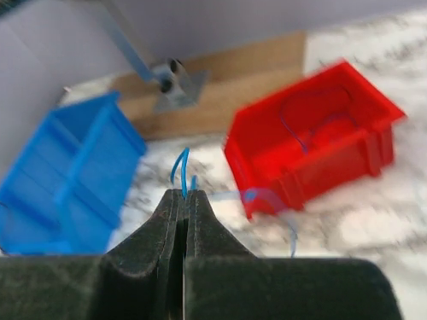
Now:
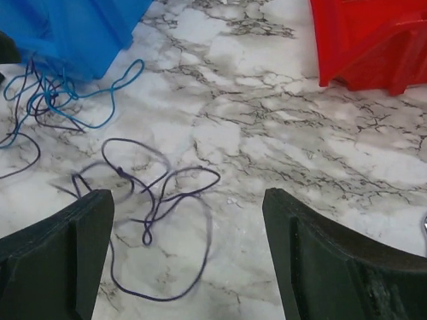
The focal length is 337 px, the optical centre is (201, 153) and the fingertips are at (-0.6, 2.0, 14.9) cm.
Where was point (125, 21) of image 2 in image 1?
[111, 209]
